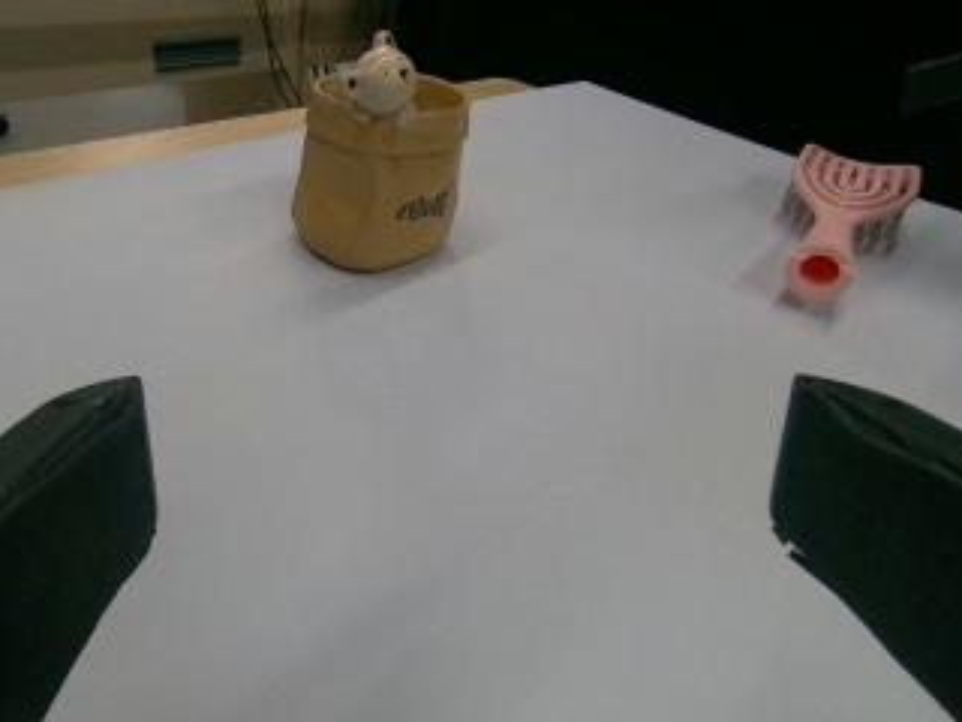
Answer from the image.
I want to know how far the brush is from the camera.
about 38.3 cm
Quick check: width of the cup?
about 7.4 cm
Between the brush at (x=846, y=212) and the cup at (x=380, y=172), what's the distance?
about 29.0 cm
